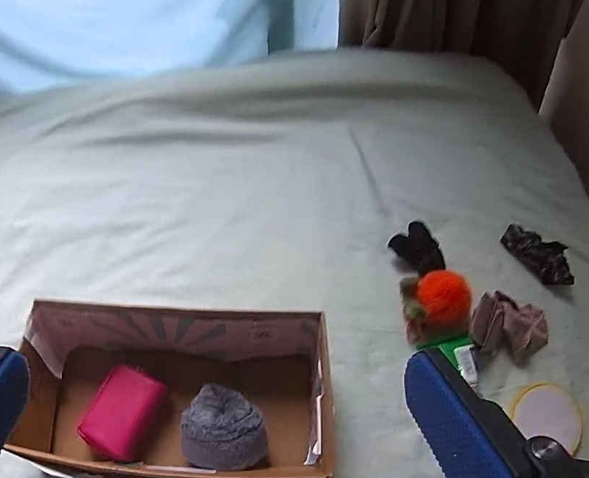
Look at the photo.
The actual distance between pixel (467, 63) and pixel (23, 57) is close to one hundred four centimetres.
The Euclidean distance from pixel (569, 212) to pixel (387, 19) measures forty-nine centimetres.
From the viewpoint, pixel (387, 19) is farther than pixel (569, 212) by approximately seventeen centimetres.
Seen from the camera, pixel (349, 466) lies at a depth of forty-two centimetres.
